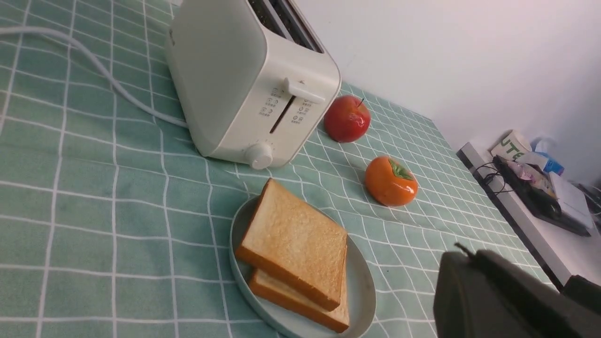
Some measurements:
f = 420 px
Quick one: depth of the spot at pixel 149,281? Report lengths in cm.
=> About 35.2 cm.
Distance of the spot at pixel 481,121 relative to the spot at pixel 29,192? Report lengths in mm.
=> About 1327 mm.
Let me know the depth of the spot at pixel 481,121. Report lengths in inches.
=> About 54.5 in.
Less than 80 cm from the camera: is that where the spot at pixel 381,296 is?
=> Yes.
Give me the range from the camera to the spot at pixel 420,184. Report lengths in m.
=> About 0.853 m.
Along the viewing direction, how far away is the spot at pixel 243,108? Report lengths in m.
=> About 0.439 m.
